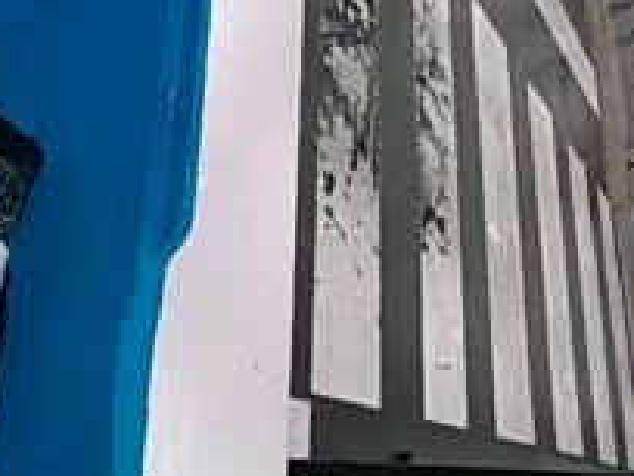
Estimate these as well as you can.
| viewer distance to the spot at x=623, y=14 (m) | 7.30 |
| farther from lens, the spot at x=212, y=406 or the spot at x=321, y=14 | spot at x=321, y=14 |
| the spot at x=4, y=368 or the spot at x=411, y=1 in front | spot at x=4, y=368 |
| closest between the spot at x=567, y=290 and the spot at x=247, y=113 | spot at x=247, y=113 |
